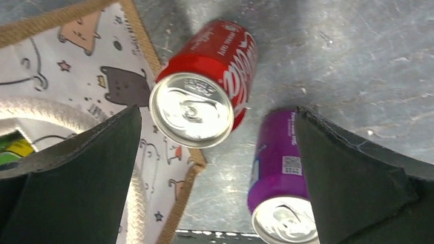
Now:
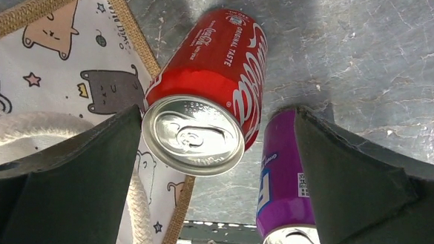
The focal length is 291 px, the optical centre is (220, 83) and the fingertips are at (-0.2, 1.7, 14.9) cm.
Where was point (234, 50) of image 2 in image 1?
[227, 46]
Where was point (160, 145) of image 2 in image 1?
[164, 120]
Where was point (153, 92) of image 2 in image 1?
[160, 74]
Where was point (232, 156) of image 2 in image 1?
[224, 130]
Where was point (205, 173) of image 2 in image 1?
[201, 146]
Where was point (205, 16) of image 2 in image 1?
[205, 26]
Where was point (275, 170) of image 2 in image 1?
[264, 156]
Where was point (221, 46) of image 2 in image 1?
[216, 43]
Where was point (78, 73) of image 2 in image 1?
[98, 67]
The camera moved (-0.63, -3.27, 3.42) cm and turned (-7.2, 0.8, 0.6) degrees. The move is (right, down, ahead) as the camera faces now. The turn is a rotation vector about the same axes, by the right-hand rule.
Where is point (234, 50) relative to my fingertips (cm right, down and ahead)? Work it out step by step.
Same point in image 1: (227, 46)
Lens distortion: small
With the camera's turn undone = (227, 46) rotated by (7.2, -0.8, -0.6) degrees = (222, 8)
Disparity in y = 8 - 50 = -42 px
Pixels from centre = 8 - 83 = -75 px
Depth = (focal length * move down - pixels from centre * move ahead) / disparity = (291 * (-3.27) - (-75) * 3.42) / (-42) = (-951.57 - (-256.5)) / (-42) = -695.07 / (-42) = 16.5 cm
Right of the camera = (x - centre x) * depth / focal length = (234 - 220) * 16.5 / 291 = 0.8 cm
Down from the camera = (y - centre y) * depth / focal length = (50 - 83) * 16.5 / 291 = -1.9 cm
From the fingertips = (right, down, depth) - fingertips = (0.8, -1.9, 16.5) - (-0.2, 1.7, 14.9) = (1.0, -3.6, 1.6) cm
Between the fingers? no
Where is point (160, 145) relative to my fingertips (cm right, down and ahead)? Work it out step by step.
Same point in image 1: (164, 120)
Lens distortion: small
With the camera's turn undone = (164, 120) rotated by (7.2, -0.8, -0.6) degrees = (160, 84)
Disparity in y = 84 - 145 = -61 px
Pixels from centre = 84 - 83 = 1 px
Depth = (focal length * move down - pixels from centre * move ahead) / disparity = (291 * (-3.27) - 1 * 3.42) / (-61) = (-951.57 - 3.42) / (-61) = -954.99 / (-61) = 15.7 cm
Right of the camera = (x - centre x) * depth / focal length = (160 - 220) * 15.7 / 291 = -3.2 cm
Down from the camera = (y - centre y) * depth / focal length = (145 - 83) * 15.7 / 291 = 3.3 cm
From the fingertips = (right, down, depth) - fingertips = (-3.2, 3.3, 15.7) - (-0.2, 1.7, 14.9) = (-3.0, 1.6, 0.8) cm
Between the fingers? maybe
